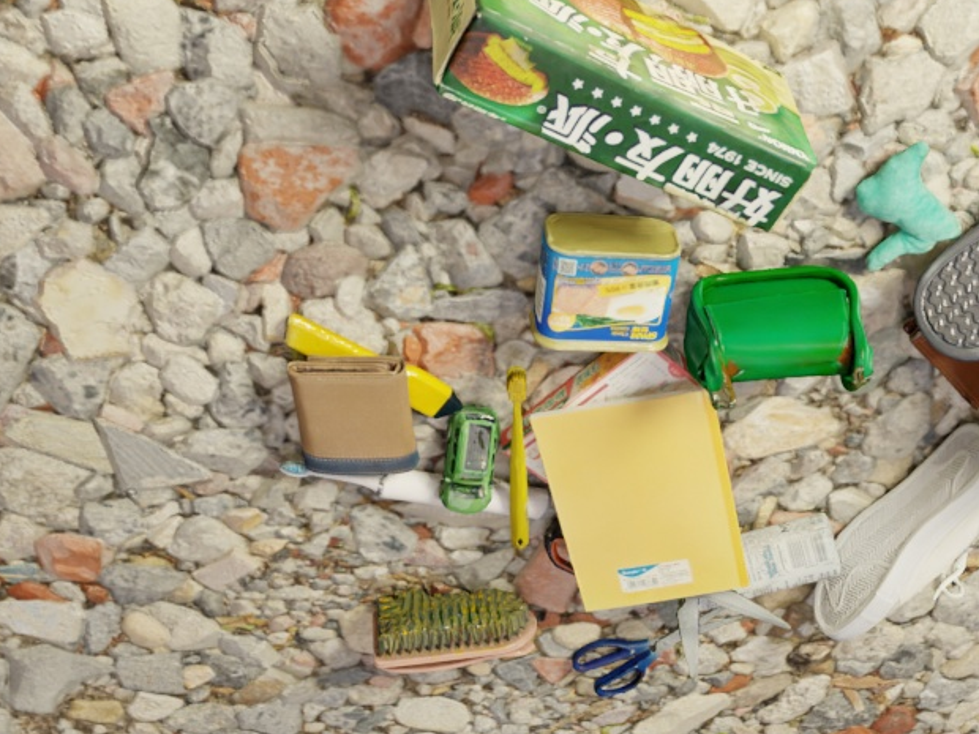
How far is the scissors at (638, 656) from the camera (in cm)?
139.4
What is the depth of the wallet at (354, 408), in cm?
110.0
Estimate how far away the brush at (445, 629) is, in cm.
129.4
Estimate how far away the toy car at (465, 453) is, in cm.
115.3
